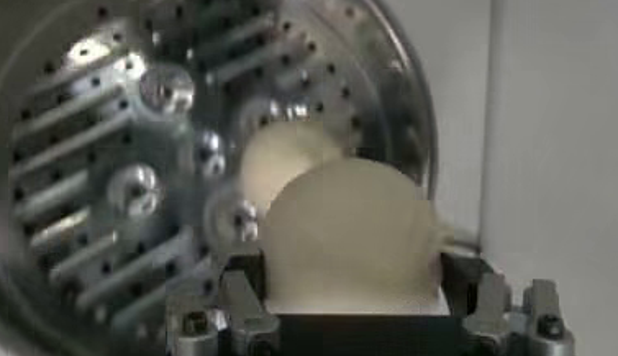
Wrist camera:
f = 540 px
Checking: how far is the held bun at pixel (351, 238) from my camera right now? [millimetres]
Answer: approx. 220 millimetres
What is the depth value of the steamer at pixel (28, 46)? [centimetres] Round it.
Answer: approx. 37 centimetres
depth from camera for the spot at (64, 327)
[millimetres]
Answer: approx. 344 millimetres
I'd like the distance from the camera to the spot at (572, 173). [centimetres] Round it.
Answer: approx. 46 centimetres
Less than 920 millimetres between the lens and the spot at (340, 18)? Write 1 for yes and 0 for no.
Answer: 1
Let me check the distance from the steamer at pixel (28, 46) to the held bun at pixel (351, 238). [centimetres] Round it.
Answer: approx. 28 centimetres
